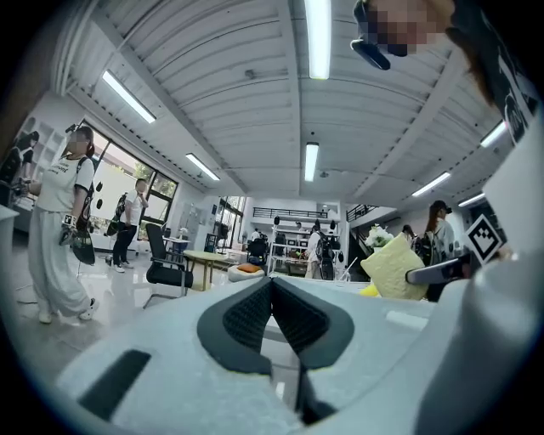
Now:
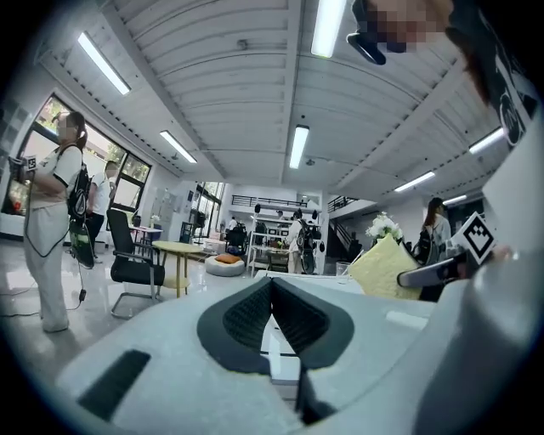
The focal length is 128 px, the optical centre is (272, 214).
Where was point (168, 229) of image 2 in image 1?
[194, 240]
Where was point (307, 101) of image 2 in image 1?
[314, 119]
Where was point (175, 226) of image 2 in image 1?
[200, 237]
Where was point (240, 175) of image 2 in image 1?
[259, 189]
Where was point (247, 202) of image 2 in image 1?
[268, 214]
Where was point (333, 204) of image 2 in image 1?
[354, 212]
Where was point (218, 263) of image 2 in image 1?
[239, 272]
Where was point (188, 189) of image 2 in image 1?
[212, 203]
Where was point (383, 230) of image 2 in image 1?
[376, 240]
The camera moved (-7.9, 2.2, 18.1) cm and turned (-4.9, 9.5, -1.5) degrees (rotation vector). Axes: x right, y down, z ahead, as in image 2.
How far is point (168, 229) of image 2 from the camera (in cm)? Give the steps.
Match in image 1: (194, 240)
Lens distortion: too large to triangulate
Depth by eye ≈ 358.6 cm
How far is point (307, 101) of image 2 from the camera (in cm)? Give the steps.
Match in image 1: (314, 119)
Lens distortion: too large to triangulate
Depth by eye ≈ 149.0 cm
